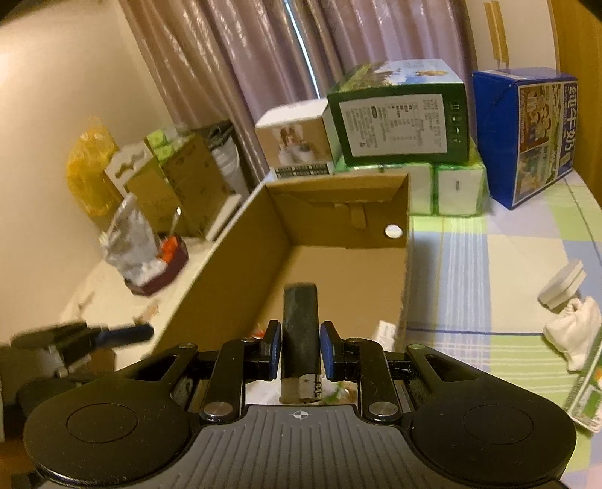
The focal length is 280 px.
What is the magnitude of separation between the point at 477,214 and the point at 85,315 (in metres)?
1.518

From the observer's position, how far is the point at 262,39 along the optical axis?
1112 millimetres

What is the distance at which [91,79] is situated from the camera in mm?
1064

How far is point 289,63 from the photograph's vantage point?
1.175 metres

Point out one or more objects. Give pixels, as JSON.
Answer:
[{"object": "white pouch", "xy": [576, 324]}, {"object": "small grey-white case", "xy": [563, 288]}]

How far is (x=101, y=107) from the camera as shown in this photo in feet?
3.902

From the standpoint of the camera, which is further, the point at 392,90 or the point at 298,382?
the point at 392,90

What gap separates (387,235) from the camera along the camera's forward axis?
0.406 meters

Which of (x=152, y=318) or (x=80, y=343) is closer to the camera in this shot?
(x=80, y=343)

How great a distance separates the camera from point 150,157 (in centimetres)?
129.3

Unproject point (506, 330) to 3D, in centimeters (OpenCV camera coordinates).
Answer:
(24.8, 8.4, 26.4)

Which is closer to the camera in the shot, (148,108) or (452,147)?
(452,147)

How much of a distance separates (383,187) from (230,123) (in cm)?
139.2

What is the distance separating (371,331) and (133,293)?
3.412ft

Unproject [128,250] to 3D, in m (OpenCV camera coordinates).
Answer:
(-0.710, -0.041, 1.011)

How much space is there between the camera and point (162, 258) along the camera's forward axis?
1.018 m

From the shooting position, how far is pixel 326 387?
27.1 cm

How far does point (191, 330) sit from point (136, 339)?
0.082 m
